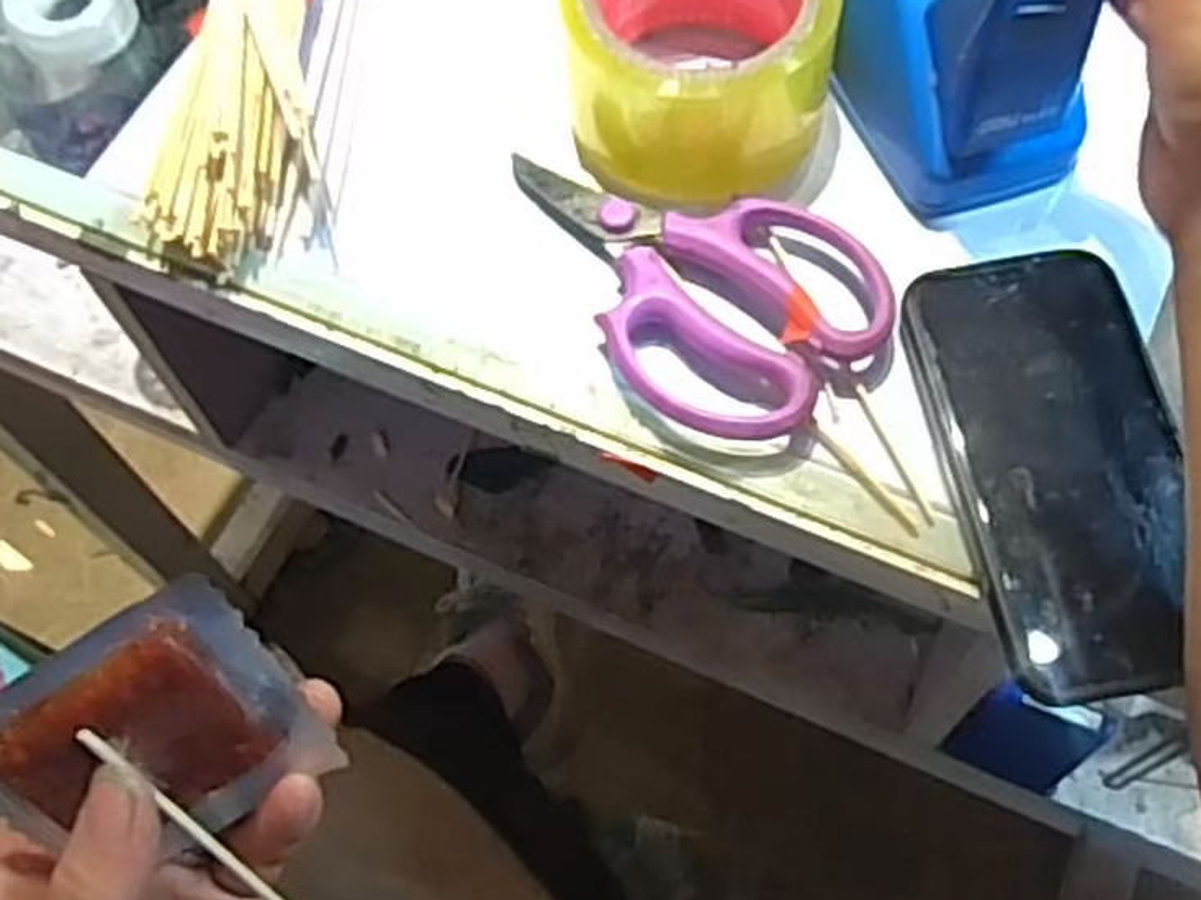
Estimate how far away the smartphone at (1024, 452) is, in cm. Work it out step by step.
Edges: (1001, 257), (1133, 699)
True size parallel to the image plane ~ 15.4 cm
Size in pixels = sqrt((1133 - 1001)**2 + (699 - 257)**2) = 461 px
Focal length ~ 1150 px
Distance = focal length * true size / size in pixels = 1150 * 15.4 / 461 = 38.4 cm
